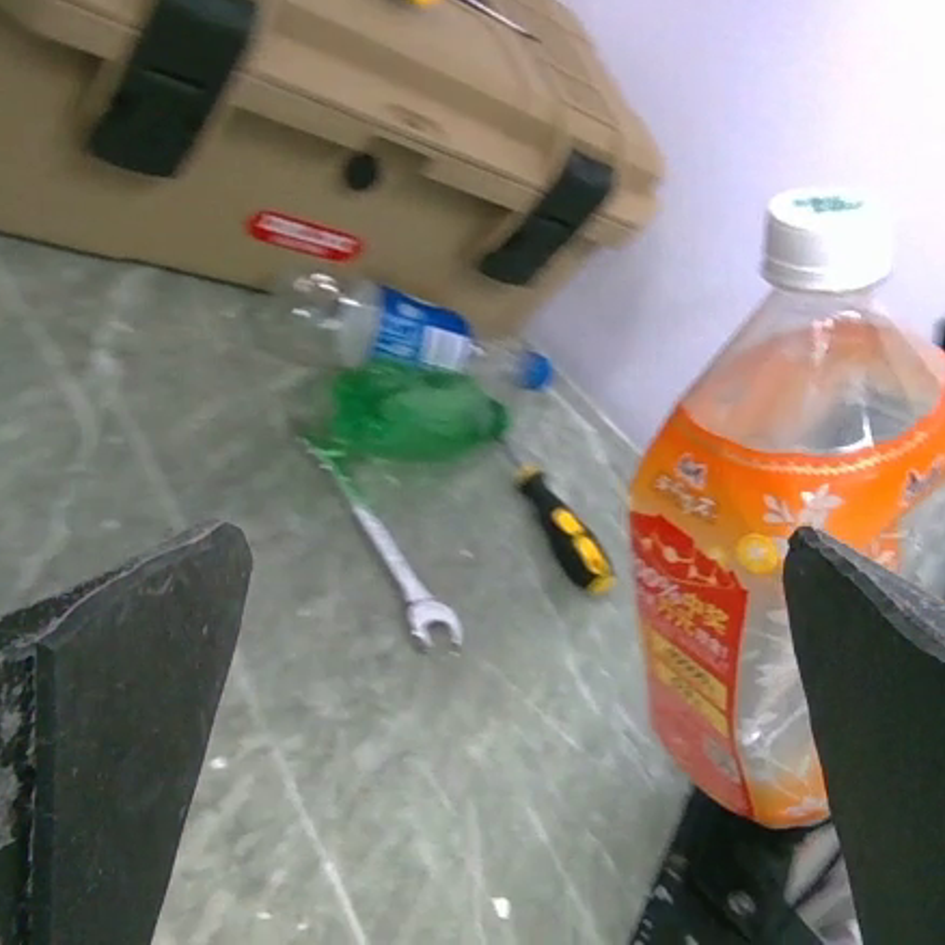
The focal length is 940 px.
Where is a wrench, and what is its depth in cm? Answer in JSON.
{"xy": [428, 611], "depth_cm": 55.0}
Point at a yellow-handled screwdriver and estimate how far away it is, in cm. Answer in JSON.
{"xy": [581, 555], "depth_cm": 64.5}
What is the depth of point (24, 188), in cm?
50.1
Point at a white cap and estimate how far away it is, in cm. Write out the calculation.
Location: (829, 253)
Edges: (767, 239), (892, 239)
Size in the image = 892 - 767 = 125 px
Physical size ≈ 3.0 cm
Depth = focal length × physical size / size in the image = 940 × 3.0 / 125 = 22.6 cm
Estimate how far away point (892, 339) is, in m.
0.239
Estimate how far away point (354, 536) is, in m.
0.559
